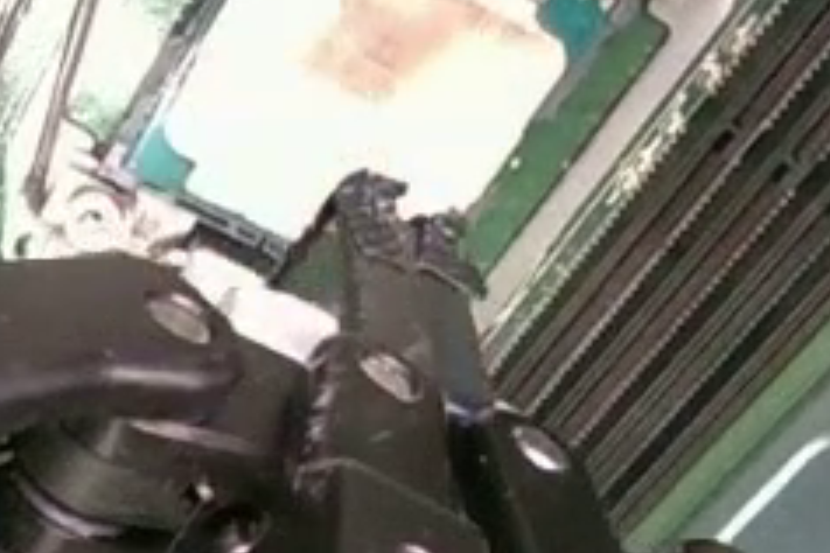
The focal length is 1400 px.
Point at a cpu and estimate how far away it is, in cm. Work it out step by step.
Pixel: (372, 19)
Edge pixels: (221, 5), (500, 167)
Span in pixels = √((500 - 221)² + (167 - 5)²) = 323 px
Real span ≈ 4.3 cm
Depth = focal length × real span / span in pixels = 1400 × 4.3 / 323 = 18.6 cm
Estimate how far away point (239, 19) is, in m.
0.18
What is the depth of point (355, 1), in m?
0.18
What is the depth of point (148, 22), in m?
0.18
